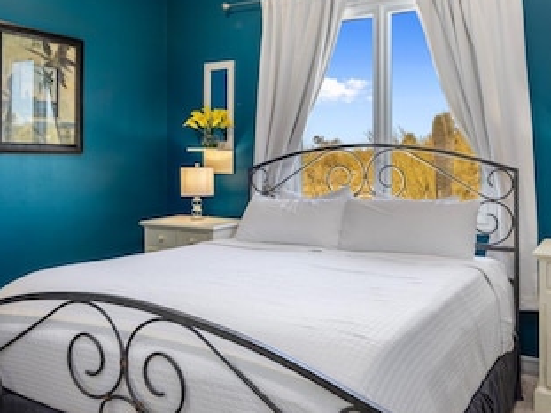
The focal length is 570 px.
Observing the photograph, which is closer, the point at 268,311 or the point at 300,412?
the point at 300,412

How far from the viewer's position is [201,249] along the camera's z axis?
11.4 feet

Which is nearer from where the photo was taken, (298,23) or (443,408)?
(443,408)

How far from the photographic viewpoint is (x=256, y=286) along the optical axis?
7.88 ft

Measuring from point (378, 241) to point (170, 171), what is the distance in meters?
2.53

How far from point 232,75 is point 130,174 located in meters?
1.20

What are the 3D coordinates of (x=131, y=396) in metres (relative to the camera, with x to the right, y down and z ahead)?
(-0.48, 0.63, 1.96)

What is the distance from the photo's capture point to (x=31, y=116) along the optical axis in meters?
4.08

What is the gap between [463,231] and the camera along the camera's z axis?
3060 millimetres

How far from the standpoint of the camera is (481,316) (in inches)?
97.7

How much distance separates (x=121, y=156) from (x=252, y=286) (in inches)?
108

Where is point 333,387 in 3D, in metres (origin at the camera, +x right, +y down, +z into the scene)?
(0.15, 0.47, 1.49)

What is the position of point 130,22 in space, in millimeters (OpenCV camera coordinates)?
(-1208, -1546, 4781)

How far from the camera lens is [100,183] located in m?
4.60

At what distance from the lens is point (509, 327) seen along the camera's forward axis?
296cm

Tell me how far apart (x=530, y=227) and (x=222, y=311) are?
2.19 meters

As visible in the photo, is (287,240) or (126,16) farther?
(126,16)

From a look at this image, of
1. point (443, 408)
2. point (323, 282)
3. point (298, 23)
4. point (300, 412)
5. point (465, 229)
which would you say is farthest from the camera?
point (298, 23)

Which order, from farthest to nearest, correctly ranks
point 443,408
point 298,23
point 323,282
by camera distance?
point 298,23, point 323,282, point 443,408

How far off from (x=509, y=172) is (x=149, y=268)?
2.18 m

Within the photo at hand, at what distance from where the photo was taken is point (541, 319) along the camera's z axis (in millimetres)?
2923

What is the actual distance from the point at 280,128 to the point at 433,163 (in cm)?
118

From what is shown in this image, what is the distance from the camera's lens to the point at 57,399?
7.22 feet
